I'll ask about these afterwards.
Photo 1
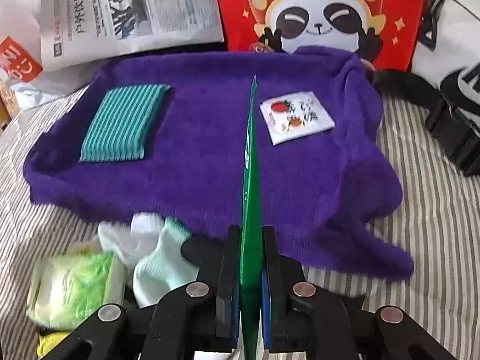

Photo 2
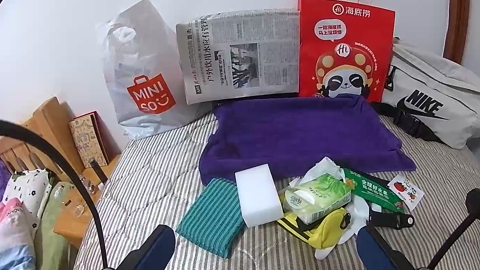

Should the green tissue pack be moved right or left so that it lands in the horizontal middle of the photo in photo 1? right
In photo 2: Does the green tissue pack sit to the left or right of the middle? right
